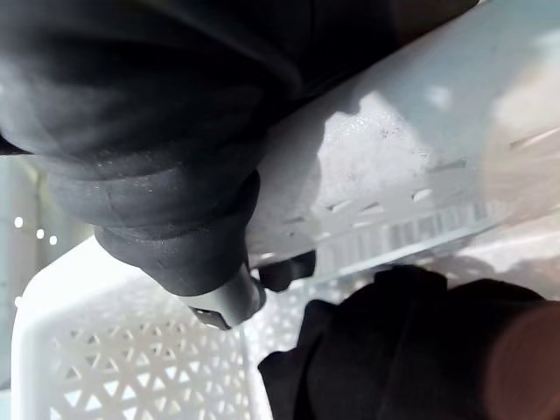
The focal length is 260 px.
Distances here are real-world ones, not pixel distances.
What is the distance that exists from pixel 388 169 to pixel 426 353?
0.292 feet

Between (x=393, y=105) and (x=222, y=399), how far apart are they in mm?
247

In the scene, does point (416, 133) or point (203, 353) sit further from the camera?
point (203, 353)

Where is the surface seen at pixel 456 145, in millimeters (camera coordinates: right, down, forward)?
(47, -19, 68)

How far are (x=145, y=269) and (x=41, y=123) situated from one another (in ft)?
0.135

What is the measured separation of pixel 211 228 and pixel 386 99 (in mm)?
52

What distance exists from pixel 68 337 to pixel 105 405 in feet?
0.157

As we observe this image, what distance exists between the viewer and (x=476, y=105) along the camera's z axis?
0.060 meters

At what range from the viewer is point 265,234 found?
3.71 inches

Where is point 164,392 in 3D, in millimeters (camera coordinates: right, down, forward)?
(-76, 119, 183)

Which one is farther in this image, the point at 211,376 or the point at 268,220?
the point at 211,376

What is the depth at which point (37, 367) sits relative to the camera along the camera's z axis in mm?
131

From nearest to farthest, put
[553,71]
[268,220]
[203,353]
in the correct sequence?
[553,71], [268,220], [203,353]

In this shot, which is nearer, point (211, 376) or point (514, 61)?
point (514, 61)

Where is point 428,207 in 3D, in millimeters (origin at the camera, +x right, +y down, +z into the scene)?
(54, -5, 92)

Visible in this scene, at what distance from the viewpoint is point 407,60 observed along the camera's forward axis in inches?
2.33

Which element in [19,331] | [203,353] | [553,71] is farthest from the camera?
[203,353]

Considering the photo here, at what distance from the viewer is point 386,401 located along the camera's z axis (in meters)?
0.109

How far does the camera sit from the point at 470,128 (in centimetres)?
6.4

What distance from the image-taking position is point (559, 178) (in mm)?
88

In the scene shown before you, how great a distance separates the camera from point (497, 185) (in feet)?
0.280

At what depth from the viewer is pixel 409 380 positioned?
0.357 ft

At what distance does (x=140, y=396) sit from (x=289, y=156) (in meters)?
0.187
